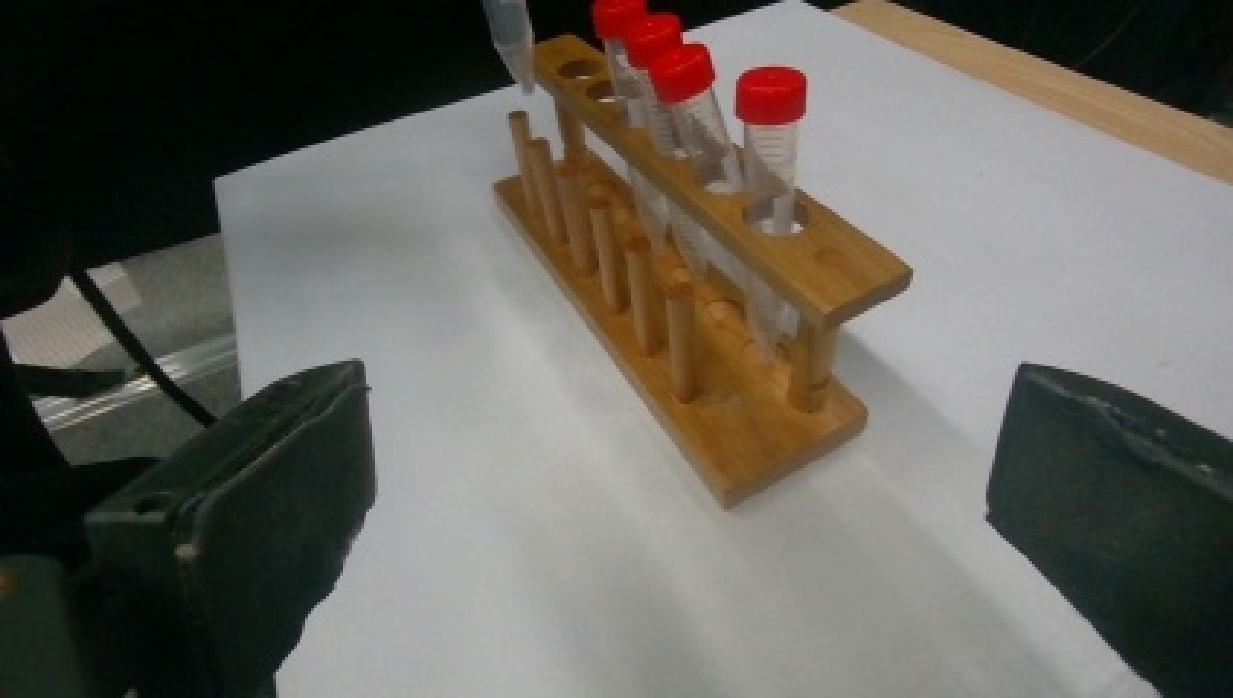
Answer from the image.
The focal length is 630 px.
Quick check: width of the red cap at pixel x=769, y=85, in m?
0.019
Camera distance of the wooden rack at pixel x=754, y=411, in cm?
24.8
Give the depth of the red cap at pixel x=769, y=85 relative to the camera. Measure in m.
0.184
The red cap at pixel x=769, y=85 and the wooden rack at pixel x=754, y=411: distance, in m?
0.120
